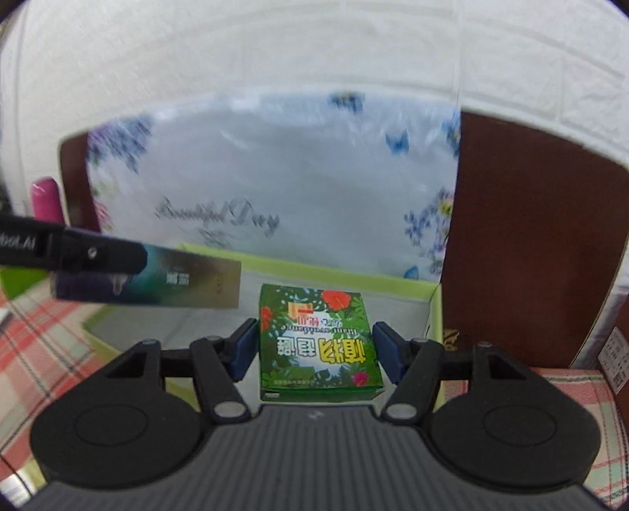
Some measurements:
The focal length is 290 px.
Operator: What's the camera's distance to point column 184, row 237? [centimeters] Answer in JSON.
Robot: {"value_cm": 32.5}
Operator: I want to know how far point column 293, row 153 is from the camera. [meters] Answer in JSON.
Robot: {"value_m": 0.244}
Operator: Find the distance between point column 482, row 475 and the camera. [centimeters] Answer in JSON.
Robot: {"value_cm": 3.3}
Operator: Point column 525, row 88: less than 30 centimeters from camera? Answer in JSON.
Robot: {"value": true}
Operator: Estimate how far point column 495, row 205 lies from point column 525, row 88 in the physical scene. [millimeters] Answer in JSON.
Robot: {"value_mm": 114}
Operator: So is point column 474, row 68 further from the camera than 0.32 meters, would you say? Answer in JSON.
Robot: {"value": false}
